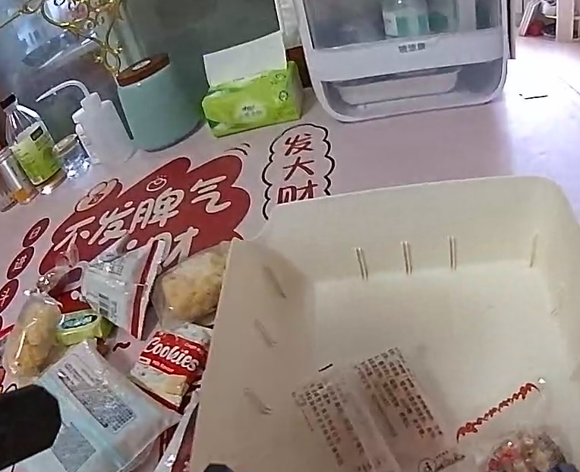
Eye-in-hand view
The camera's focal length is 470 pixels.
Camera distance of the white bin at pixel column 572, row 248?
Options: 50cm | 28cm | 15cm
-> 28cm
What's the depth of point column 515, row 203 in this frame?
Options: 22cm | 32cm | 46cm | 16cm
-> 32cm
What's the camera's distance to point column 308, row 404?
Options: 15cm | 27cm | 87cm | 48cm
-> 27cm
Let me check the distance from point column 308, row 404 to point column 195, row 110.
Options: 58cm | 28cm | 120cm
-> 58cm
